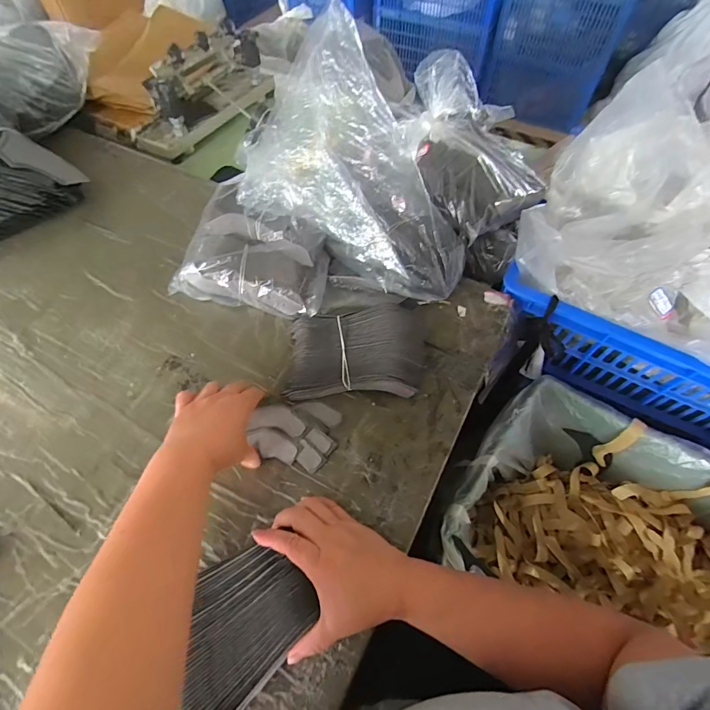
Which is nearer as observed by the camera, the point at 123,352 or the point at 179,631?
the point at 179,631

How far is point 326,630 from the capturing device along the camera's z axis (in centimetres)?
35.8

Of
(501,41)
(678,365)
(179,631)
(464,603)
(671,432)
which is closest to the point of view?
(179,631)

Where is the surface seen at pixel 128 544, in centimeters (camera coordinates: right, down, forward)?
(-16.0, 13.4, 28.3)

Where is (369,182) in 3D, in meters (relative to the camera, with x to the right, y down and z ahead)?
(0.019, -0.225, 0.523)

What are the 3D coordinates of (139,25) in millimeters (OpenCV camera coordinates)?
(-504, -772, 940)

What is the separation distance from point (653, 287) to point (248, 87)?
0.945m

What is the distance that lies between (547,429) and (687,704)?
0.506m

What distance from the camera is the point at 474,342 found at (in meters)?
0.561

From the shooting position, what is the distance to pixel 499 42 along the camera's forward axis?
7.273 ft

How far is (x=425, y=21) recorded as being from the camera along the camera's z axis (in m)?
2.110

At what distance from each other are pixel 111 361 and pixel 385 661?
0.520 meters

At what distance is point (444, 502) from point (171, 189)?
69.4cm

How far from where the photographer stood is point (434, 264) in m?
0.544

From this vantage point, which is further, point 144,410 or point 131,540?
point 144,410

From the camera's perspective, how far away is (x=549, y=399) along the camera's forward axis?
2.143 feet

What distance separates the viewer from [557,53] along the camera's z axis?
2127 millimetres

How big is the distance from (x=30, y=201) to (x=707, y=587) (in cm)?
122.9

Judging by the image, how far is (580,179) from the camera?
577 millimetres

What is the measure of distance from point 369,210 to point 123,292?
39.5 cm

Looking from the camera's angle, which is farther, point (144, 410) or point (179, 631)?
point (144, 410)

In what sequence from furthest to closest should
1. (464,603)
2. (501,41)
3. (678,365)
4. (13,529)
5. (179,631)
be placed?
(501,41), (678,365), (13,529), (464,603), (179,631)

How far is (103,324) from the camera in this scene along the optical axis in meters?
0.581
